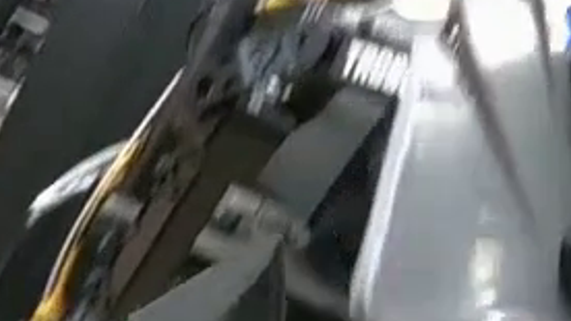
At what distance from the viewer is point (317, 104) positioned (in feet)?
1.908

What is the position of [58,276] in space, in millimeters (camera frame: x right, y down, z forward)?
(-387, 201, 1225)

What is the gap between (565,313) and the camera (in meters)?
0.196

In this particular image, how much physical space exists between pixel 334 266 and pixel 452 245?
1066 millimetres

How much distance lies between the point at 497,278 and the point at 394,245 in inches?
1.91

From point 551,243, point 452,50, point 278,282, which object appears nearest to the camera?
point 278,282

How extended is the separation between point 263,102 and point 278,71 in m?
0.029

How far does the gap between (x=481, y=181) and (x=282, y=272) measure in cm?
6.5

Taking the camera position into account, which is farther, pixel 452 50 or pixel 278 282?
pixel 452 50

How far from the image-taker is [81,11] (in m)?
2.565

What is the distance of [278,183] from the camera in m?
1.246

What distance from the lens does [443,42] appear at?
0.419ft

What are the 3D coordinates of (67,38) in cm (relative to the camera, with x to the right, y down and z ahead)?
(-79.5, -45.3, 259.0)

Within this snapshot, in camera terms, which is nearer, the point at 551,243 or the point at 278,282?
the point at 278,282

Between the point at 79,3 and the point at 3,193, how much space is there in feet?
2.502

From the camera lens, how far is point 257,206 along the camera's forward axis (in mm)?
1254

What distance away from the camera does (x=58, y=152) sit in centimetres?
244.3

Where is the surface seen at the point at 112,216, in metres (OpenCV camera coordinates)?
(-0.271, 0.089, 1.118)

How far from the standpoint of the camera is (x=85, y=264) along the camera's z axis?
1.180m

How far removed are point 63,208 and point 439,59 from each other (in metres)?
1.336

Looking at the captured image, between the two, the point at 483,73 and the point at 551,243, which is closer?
the point at 483,73

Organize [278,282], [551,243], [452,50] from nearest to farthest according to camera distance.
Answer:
1. [278,282]
2. [452,50]
3. [551,243]

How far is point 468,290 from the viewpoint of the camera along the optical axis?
147 mm
